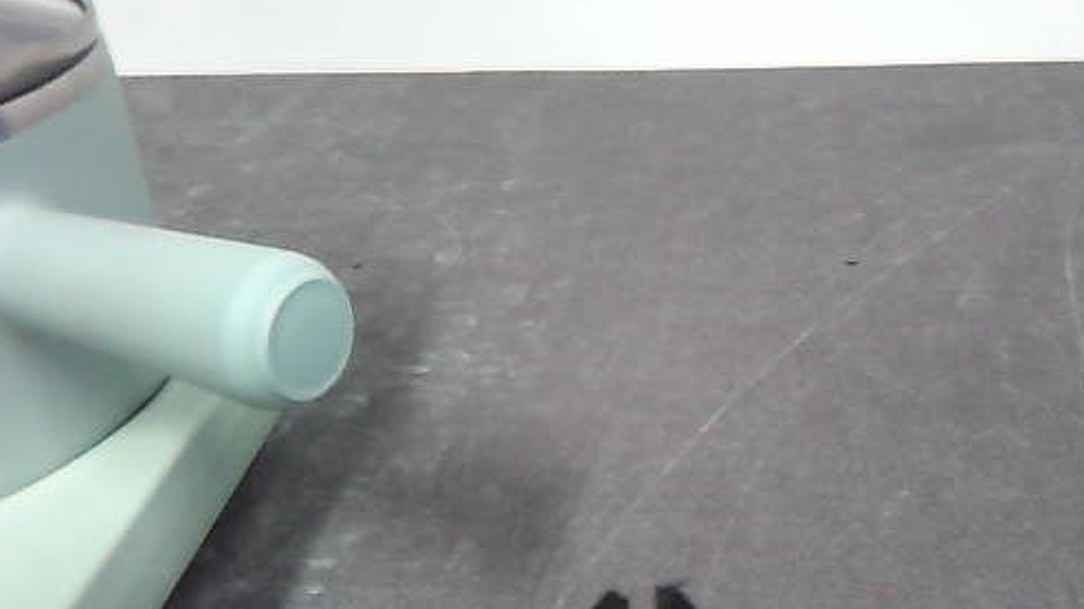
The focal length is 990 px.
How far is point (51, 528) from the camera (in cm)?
22.9
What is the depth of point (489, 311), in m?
0.417
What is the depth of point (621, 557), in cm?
29.6
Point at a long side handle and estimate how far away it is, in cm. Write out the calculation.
Pixel: (148, 302)
Edge pixels: (143, 366), (170, 232)
Size in the image = √((170 − 143)² + (366 − 232)²) = 137 px
Actual size ≈ 2.8 cm
Distance from the camera = focal length × actual size ÷ size in the image = 990 × 2.8 ÷ 137 = 20.2 cm
